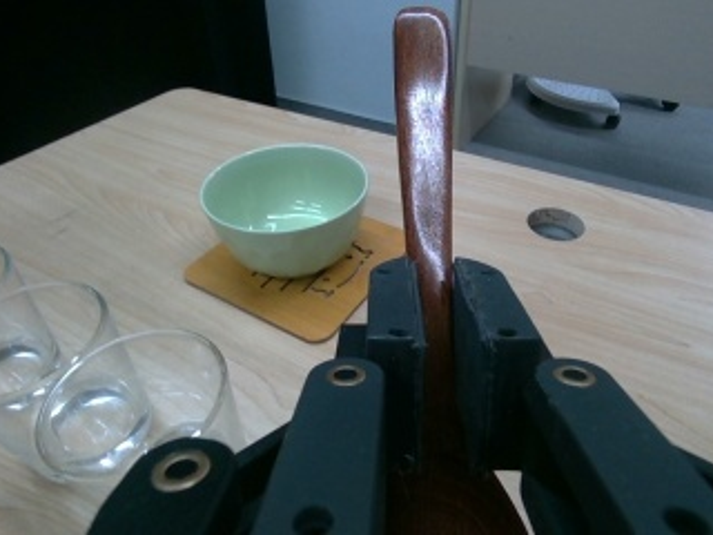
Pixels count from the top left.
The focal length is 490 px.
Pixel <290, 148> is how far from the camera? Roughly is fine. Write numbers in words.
Forty centimetres.
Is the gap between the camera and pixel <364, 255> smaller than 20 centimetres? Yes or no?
No.
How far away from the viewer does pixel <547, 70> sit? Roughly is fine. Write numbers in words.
One hundred thirty-nine centimetres.
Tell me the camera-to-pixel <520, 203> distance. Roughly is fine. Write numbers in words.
Forty-four centimetres.
